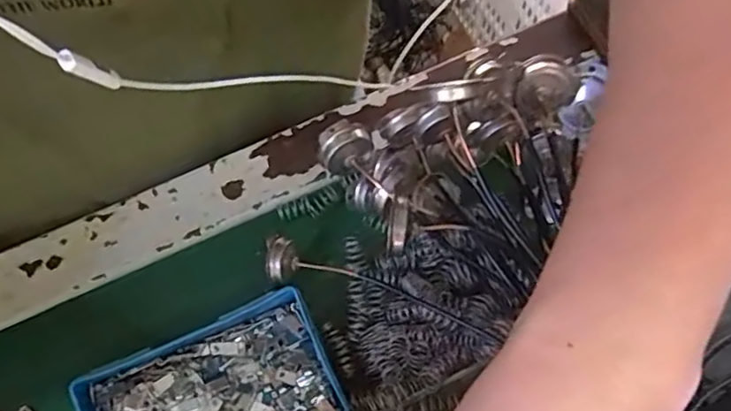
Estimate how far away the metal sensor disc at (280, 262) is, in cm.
30.6
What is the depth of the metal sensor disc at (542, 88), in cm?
26.7
